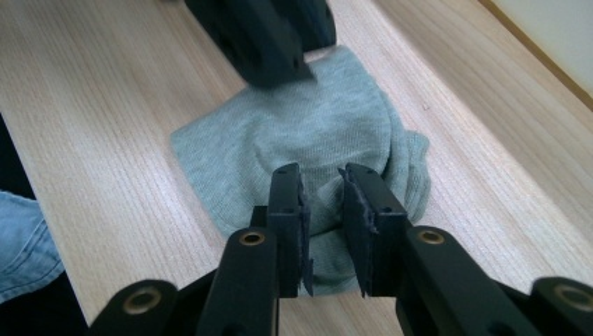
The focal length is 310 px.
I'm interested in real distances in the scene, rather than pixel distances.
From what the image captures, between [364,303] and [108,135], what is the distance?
12.6 centimetres

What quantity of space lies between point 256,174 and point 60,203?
0.290ft

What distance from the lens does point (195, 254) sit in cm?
11.7

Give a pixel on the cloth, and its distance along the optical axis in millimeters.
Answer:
[308, 147], 96 millimeters

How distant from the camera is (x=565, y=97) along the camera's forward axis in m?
0.13

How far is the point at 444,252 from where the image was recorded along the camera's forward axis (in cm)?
6.0

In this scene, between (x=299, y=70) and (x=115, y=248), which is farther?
(x=115, y=248)

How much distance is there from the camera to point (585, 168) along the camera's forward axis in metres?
0.12

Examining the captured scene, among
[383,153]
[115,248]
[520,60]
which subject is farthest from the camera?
[520,60]

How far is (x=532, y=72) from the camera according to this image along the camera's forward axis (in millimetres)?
137

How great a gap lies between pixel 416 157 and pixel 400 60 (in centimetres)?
5.0

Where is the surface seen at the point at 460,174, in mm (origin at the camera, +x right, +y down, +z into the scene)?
(68, 3, 125)

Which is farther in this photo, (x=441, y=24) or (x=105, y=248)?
(x=441, y=24)

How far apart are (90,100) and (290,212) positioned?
0.394ft

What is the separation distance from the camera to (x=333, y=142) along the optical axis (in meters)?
0.10

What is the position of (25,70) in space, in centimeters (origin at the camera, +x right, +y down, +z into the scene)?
(-12.6, -4.5, 14.1)

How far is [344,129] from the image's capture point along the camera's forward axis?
0.10 m

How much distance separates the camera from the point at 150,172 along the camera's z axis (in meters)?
0.13
